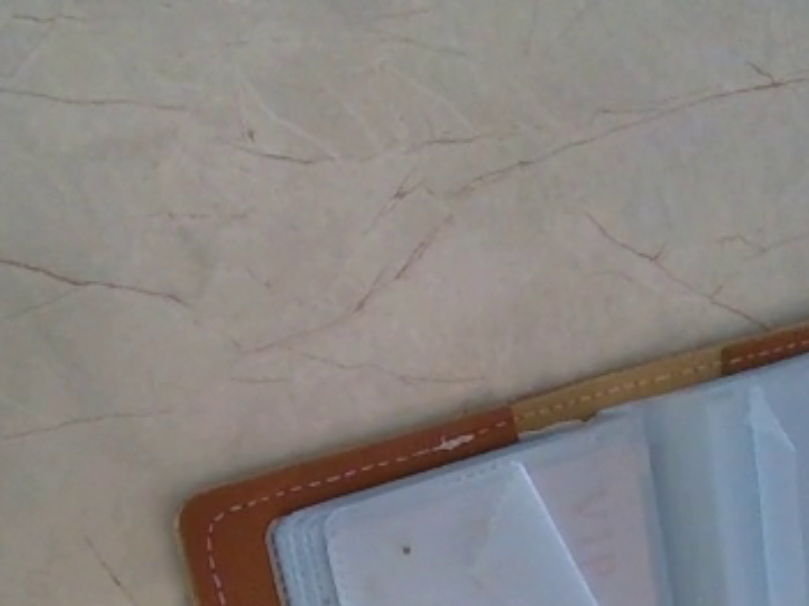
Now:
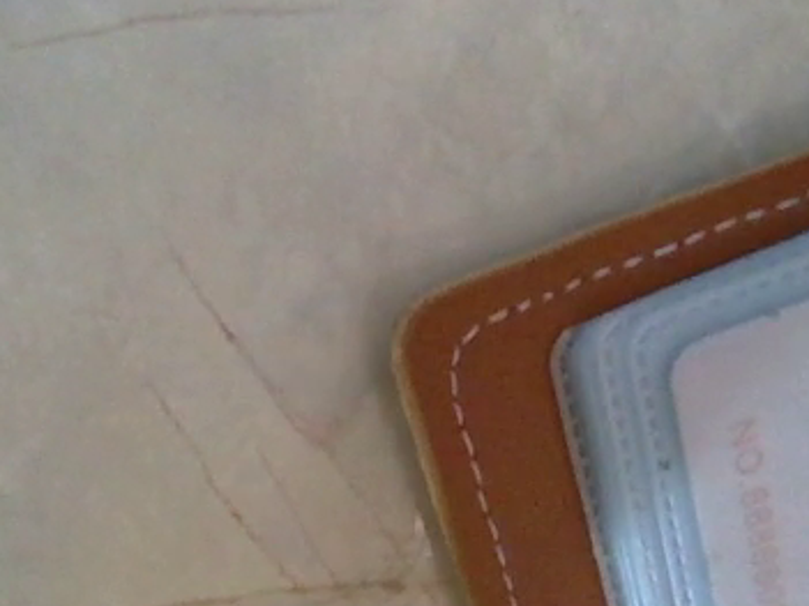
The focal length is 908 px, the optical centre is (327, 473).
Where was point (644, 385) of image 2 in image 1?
[315, 553]
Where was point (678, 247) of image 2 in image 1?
[340, 478]
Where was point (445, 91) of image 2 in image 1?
[211, 390]
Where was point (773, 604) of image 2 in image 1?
out of view
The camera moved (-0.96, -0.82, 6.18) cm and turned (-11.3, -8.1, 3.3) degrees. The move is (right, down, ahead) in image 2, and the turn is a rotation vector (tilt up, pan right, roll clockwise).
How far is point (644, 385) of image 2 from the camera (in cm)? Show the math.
In image 1: (315, 553)
Lens distortion: small
With the camera's turn undone = (315, 553) rotated by (11.3, 8.1, -3.3) degrees = (444, 370)
Shift in x = 444 - 644 = -200 px
Pixels from centre = 444 - 327 = 117 px
Depth = (focal length * move right - pixels from centre * move ahead) / shift = (908 * (-0.96) - 117 * 6.18) / (-200) = (-871.68 - 723.06) / (-200) = -1594.74 / (-200) = 8.0 cm
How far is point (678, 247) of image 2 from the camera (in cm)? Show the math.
In image 1: (340, 478)
Lens distortion: small
With the camera's turn undone = (340, 478) rotated by (11.3, 8.1, -3.3) degrees = (466, 291)
Shift in x = 466 - 678 = -212 px
Pixels from centre = 466 - 327 = 139 px
Depth = (focal length * move right - pixels from centre * move ahead) / shift = (908 * (-0.96) - 139 * 6.18) / (-212) = (-871.68 - 859.02) / (-212) = -1730.7 / (-212) = 8.2 cm
